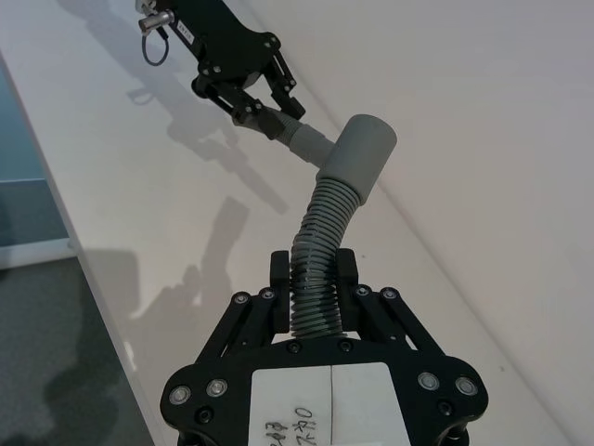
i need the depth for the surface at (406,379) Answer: 10.6 cm.
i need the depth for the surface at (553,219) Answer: 46.8 cm.
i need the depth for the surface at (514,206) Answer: 49.9 cm.
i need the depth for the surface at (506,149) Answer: 49.0 cm.
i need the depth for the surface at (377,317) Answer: 13.8 cm.
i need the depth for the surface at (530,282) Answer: 50.1 cm.
